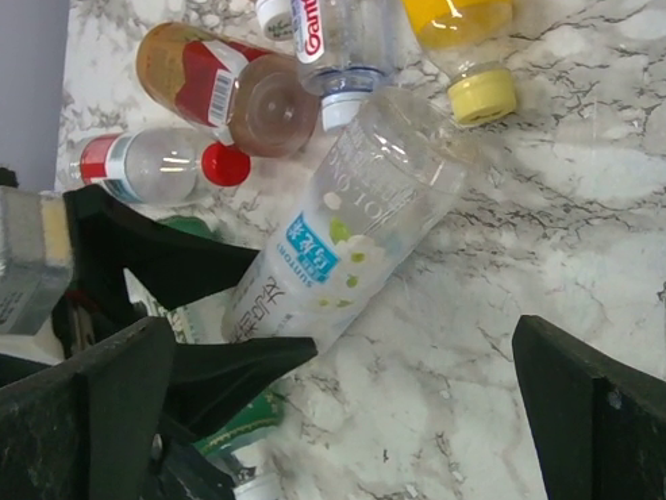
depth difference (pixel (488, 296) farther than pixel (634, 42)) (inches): 2
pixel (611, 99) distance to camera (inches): 10
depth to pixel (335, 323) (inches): 13
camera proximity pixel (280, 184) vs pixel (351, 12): pixel (351, 12)
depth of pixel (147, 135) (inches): 18
